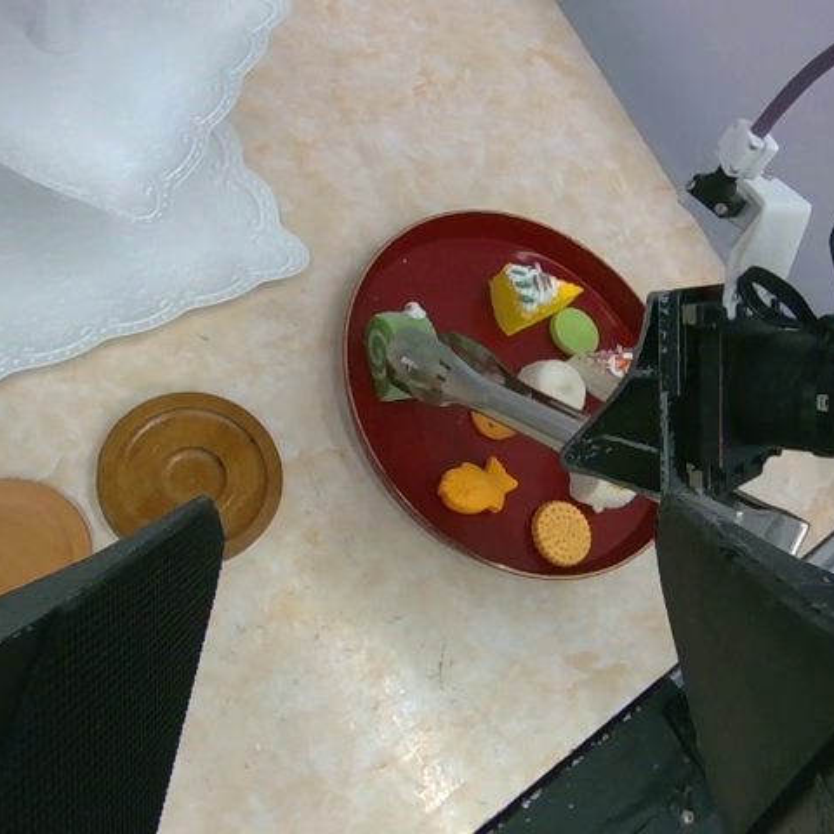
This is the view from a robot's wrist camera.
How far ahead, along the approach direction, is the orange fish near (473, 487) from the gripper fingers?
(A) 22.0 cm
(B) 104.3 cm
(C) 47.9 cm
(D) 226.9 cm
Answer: (A)
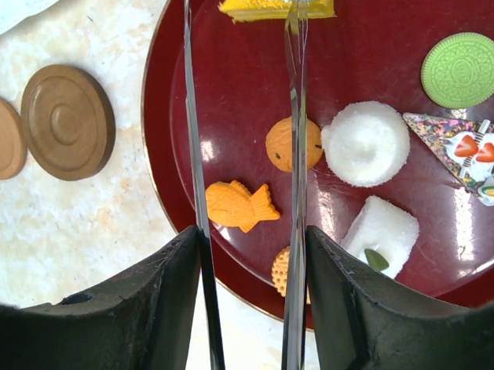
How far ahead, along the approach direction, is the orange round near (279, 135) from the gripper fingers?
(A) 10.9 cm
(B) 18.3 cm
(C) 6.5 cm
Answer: (A)
